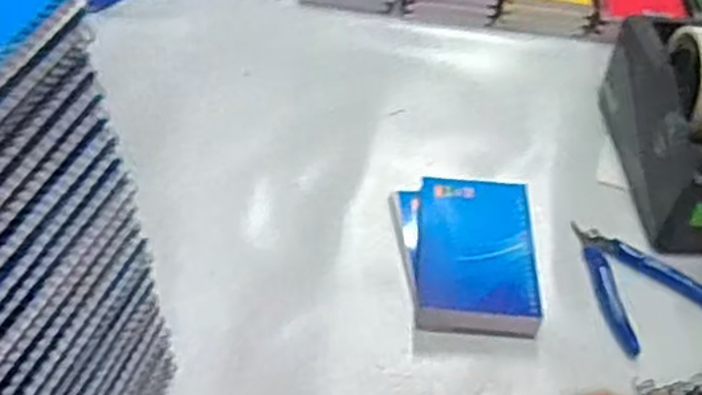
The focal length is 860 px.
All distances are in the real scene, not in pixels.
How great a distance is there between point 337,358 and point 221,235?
5.25 inches

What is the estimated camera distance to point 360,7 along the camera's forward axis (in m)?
0.832

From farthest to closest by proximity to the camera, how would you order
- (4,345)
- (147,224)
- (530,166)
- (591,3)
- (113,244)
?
(591,3) > (530,166) > (147,224) > (113,244) > (4,345)

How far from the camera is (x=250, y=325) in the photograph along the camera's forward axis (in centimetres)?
56.7

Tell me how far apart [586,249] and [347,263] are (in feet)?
0.568

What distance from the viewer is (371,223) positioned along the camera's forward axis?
2.090ft

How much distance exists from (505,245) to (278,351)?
0.172 m

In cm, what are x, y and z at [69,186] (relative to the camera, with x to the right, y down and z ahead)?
(-12.1, -0.5, 38.2)

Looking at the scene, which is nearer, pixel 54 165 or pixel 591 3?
pixel 54 165

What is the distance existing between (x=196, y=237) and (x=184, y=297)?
5.9 centimetres

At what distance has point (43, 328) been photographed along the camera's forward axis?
383 millimetres

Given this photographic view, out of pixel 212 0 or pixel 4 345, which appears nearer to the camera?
pixel 4 345

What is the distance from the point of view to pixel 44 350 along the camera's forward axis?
15.27 inches

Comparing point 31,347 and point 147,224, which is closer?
point 31,347

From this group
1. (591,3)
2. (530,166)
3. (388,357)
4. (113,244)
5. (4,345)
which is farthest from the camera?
(591,3)

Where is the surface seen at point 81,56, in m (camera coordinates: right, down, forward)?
(-0.113, -0.060, 0.372)

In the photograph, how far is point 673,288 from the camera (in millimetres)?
596

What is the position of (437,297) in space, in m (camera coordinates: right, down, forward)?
(0.059, 0.067, 0.582)

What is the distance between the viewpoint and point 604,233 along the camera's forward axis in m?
0.634

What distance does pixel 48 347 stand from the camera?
0.391 meters

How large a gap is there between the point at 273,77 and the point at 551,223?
276mm

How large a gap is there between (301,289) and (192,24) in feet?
1.050

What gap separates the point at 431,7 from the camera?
2.698 feet
